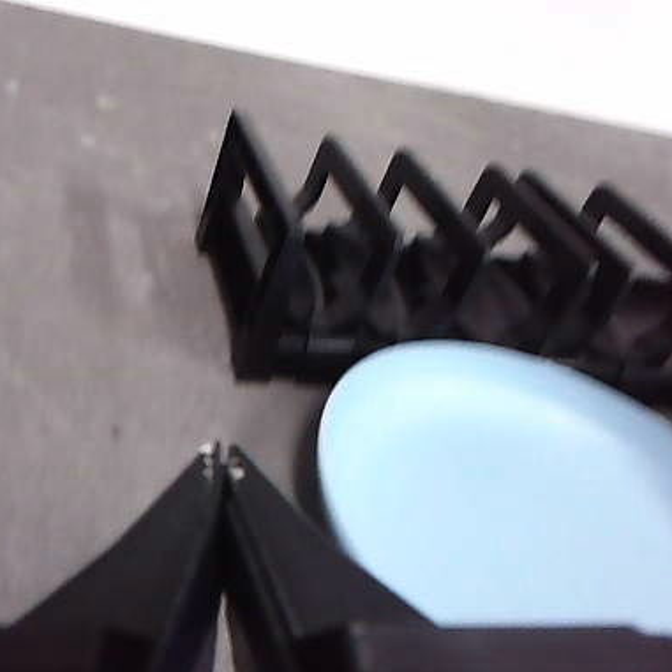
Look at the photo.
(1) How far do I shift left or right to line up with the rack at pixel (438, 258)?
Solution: 11.8 centimeters right
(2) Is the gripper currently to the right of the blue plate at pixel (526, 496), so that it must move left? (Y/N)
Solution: N
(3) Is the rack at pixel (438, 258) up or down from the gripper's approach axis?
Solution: down
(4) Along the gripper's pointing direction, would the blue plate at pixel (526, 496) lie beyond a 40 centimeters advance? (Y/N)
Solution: N
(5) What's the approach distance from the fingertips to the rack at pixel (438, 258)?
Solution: 30.5 centimeters
